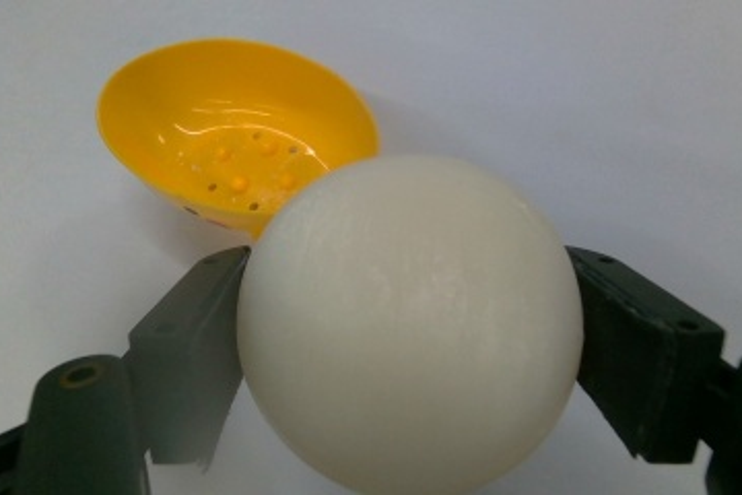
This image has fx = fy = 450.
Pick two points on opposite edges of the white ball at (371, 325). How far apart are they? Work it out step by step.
Physical size ≈ 6.0 cm
Edge pixels: (240, 325), (580, 325)
Apparent size = 580 - 240 = 340 px
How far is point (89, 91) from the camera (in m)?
0.276
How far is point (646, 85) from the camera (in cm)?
21.5
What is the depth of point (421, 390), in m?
0.068
